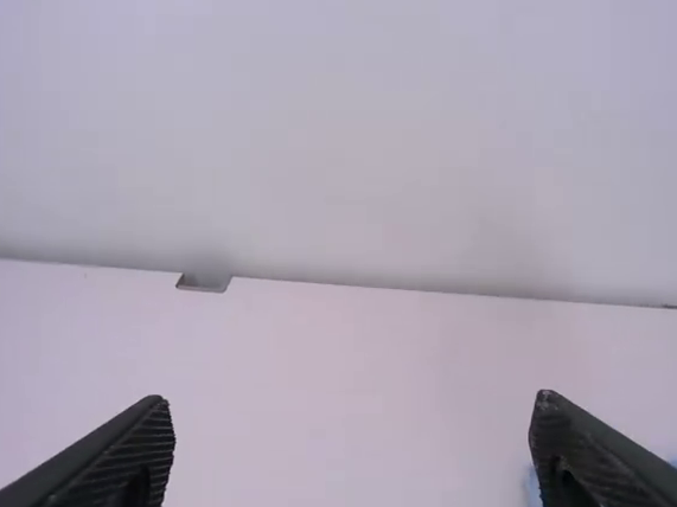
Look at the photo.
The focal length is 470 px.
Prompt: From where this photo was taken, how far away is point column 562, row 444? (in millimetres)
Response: 80 millimetres.

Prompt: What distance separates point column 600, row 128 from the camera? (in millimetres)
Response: 454 millimetres.

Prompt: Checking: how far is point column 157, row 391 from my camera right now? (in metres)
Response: 0.453 metres.

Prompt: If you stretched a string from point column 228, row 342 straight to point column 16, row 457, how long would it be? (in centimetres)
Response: 20.3 centimetres.

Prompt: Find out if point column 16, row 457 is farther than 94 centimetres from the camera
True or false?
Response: False.

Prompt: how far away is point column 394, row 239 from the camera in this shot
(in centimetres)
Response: 56.2 centimetres.

